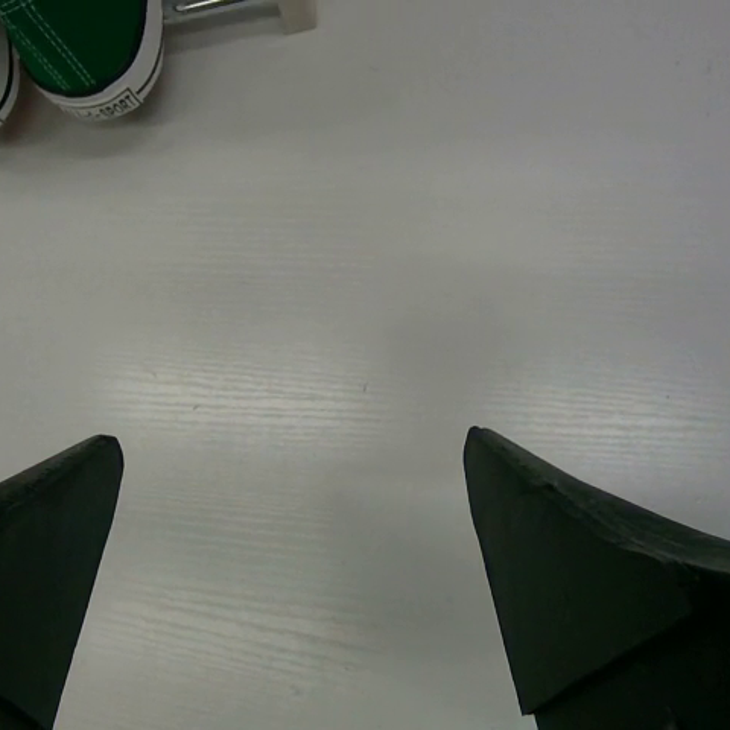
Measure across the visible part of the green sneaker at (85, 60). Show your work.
True span ≈ 6.4 cm
Opposite edges: (22, 60), (161, 60)
Span in pixels = 161 - 22 = 139 px
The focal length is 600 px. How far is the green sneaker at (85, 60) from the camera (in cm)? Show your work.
Depth = focal length × true span / span in pixels = 600 × 6.4 / 139 = 27.6 cm
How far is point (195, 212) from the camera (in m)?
0.32
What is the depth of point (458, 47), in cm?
29.8
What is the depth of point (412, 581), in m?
0.27
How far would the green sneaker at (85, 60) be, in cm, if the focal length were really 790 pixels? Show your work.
Depth = focal length × true span / span in pixels = 790 × 6.4 / 139 = 36.4 cm
